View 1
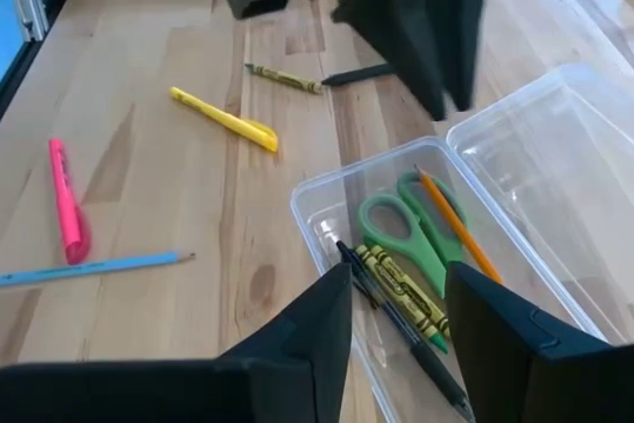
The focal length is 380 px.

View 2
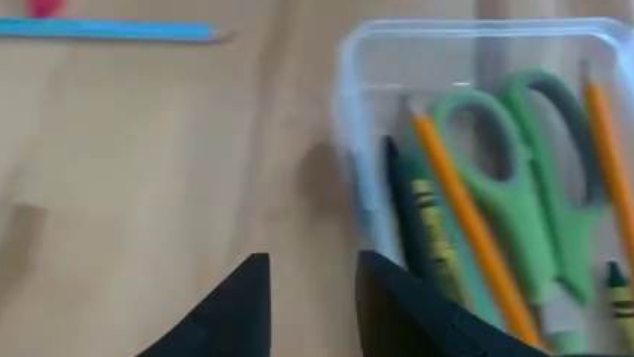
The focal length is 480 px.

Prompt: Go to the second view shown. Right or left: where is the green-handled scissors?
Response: right

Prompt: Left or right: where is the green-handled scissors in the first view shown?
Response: right

